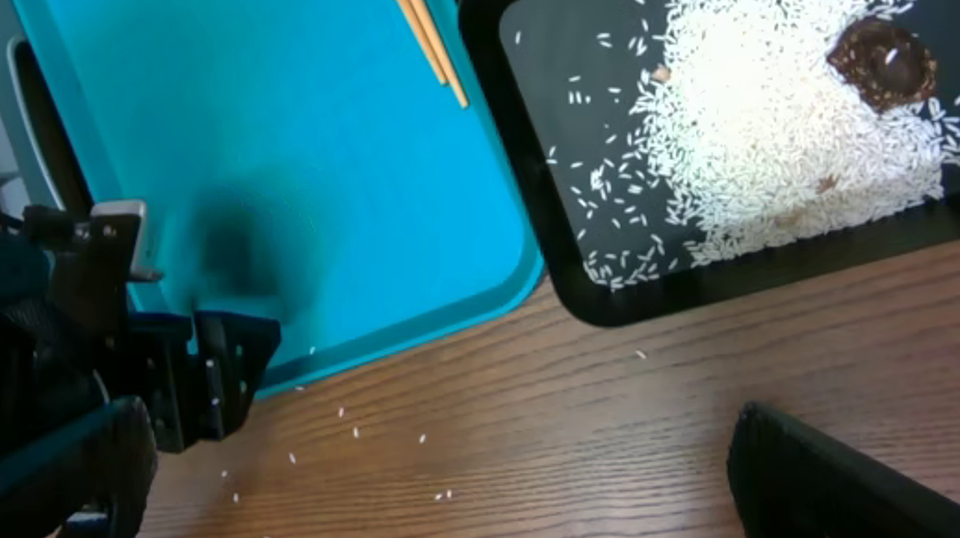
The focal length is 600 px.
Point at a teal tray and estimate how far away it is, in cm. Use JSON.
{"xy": [260, 114], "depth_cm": 39.4}
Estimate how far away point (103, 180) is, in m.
0.444
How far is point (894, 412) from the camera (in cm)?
28.8
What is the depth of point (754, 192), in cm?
29.4
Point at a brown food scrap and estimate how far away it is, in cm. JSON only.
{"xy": [882, 62], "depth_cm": 25.6}
